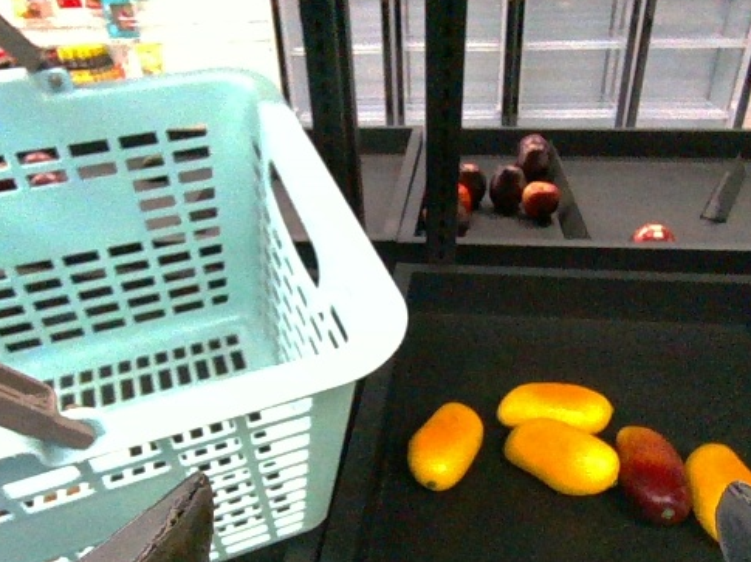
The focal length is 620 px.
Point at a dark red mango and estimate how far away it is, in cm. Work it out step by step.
Position in the image: (654, 474)
Edge pixels: (620, 482), (684, 468)
Apparent size = √((684 - 620)² + (482 - 468)²) = 66 px
Actual size ≈ 6.2 cm
Depth = focal length × actual size / apparent size = 620 × 6.2 / 66 = 58.2 cm
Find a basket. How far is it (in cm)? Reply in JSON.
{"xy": [152, 293], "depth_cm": 46.1}
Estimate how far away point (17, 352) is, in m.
0.448
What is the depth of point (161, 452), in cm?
24.3
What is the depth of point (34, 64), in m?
0.356
